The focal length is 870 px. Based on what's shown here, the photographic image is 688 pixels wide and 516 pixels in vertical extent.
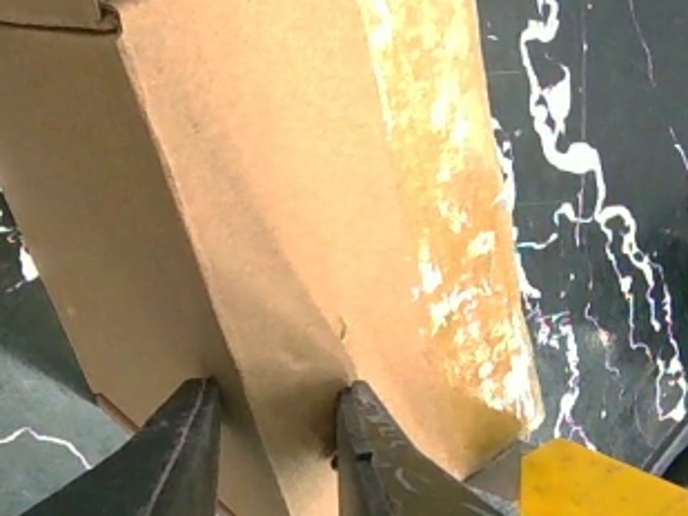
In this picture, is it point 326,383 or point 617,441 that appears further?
point 617,441

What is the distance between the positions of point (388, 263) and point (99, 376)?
0.094m

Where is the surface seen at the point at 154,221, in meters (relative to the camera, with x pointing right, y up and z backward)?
(-0.028, 0.005, -0.127)

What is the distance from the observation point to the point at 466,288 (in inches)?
6.22

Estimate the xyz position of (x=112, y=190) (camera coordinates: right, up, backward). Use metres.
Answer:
(-0.036, 0.011, -0.135)

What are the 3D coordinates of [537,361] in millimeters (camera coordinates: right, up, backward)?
(77, -42, -352)

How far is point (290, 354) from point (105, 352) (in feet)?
0.221

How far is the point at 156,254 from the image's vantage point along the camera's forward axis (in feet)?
0.433

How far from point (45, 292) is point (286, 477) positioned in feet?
0.336

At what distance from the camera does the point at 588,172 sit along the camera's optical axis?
344 mm

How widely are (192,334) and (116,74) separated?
1.77 inches

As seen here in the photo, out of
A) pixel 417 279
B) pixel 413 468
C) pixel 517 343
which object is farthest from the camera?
pixel 517 343

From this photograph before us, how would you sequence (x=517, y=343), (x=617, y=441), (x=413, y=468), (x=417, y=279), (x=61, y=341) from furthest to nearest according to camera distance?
1. (x=617, y=441)
2. (x=61, y=341)
3. (x=517, y=343)
4. (x=417, y=279)
5. (x=413, y=468)

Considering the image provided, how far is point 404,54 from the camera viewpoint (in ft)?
0.438

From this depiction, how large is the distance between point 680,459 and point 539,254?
7.18 inches

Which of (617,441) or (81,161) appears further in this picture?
(617,441)

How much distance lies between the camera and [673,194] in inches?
15.20

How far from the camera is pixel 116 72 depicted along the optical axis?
0.111 metres

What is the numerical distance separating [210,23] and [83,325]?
100 mm

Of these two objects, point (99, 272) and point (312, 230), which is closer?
point (312, 230)

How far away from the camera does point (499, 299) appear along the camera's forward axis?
0.544 ft

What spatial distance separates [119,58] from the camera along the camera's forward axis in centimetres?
10.8

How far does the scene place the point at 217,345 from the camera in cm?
13.2
